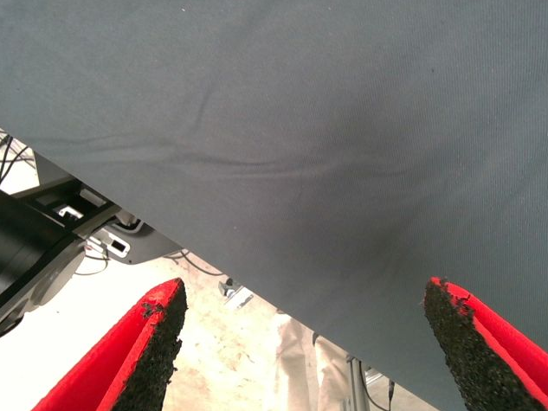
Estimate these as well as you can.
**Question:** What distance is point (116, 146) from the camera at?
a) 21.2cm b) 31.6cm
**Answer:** a) 21.2cm

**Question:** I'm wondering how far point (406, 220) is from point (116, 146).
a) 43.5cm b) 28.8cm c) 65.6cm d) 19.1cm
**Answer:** d) 19.1cm

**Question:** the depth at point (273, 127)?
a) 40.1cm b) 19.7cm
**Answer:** b) 19.7cm

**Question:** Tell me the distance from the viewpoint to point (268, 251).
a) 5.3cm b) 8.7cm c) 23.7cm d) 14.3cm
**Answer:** c) 23.7cm

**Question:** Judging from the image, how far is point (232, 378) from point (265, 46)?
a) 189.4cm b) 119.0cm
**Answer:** a) 189.4cm

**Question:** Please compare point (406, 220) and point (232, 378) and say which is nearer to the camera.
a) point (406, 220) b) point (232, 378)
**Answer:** a) point (406, 220)

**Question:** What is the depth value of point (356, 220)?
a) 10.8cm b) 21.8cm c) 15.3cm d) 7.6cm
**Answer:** b) 21.8cm

